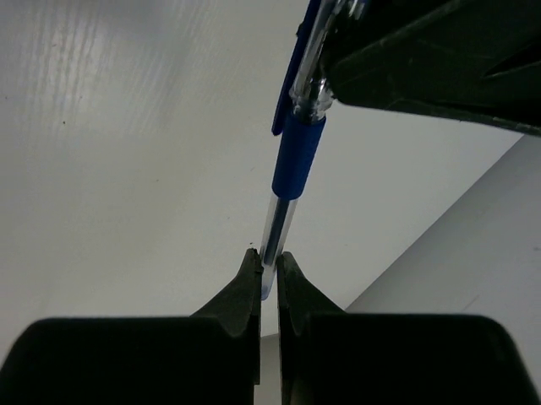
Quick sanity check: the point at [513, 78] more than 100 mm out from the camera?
No
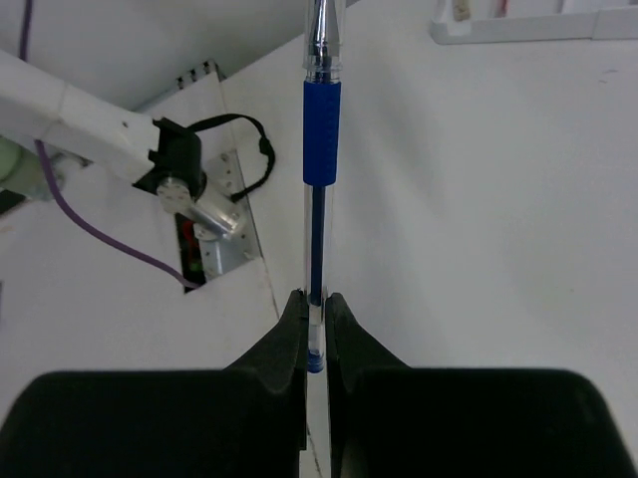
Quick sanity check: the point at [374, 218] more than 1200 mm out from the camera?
No
